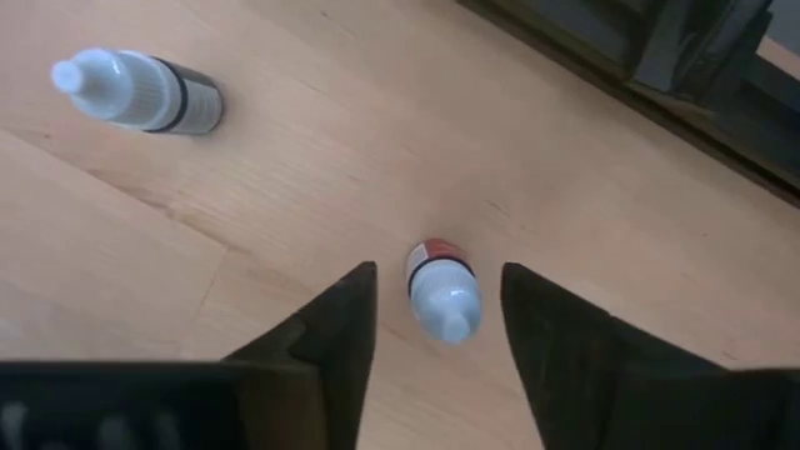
Give your best guess for how wide the white-capped bottle at (131,89) is. Answer in metres. Return JSON.
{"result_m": 0.016}
